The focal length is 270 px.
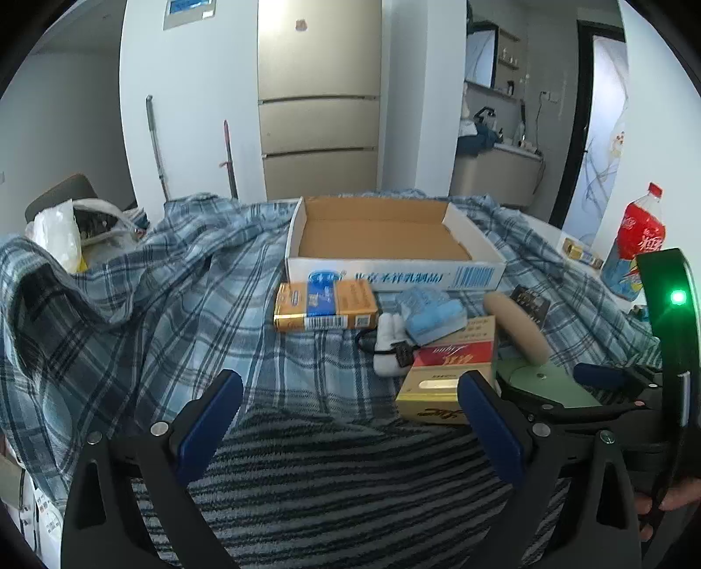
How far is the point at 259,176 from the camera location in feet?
4.836

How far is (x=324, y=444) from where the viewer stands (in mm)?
129

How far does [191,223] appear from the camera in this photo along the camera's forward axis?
35.6cm

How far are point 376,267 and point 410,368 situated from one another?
0.106 m

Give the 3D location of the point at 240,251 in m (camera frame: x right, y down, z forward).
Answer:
(-0.150, -0.059, 0.342)

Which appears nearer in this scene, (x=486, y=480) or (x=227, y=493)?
(x=227, y=493)

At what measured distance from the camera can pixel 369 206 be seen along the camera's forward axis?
15.63 inches

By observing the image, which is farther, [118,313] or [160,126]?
[160,126]

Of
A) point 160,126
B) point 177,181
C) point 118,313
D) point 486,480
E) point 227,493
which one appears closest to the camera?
point 227,493

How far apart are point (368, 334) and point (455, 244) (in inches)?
8.66

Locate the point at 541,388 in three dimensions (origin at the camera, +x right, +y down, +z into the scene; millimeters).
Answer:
(147, 72, 161)

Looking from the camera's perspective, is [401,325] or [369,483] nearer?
[369,483]

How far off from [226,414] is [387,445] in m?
0.091

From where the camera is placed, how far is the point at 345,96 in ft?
2.963

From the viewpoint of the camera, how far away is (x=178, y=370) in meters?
0.189

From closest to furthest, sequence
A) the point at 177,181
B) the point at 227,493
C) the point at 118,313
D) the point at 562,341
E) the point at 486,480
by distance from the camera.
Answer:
the point at 227,493 → the point at 486,480 → the point at 118,313 → the point at 562,341 → the point at 177,181

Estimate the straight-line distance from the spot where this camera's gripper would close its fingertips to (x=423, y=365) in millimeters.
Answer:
64

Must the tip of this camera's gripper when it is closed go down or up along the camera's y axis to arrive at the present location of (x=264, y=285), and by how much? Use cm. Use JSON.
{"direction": "up", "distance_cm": 4.6}

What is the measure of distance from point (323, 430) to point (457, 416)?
0.077 metres

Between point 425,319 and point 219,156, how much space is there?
164.1cm

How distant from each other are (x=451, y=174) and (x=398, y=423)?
1.517 meters

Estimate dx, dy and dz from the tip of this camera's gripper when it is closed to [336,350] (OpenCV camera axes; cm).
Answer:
(-1.1, 1.0, 8.2)

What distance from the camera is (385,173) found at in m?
1.650

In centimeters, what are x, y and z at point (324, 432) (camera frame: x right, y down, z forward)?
(-1.4, 7.5, 13.4)

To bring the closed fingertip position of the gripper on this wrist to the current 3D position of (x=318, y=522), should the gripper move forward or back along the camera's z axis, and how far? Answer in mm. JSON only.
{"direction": "back", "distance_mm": 42}

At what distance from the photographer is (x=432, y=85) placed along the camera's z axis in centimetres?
98.6

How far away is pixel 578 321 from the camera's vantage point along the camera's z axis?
0.814ft
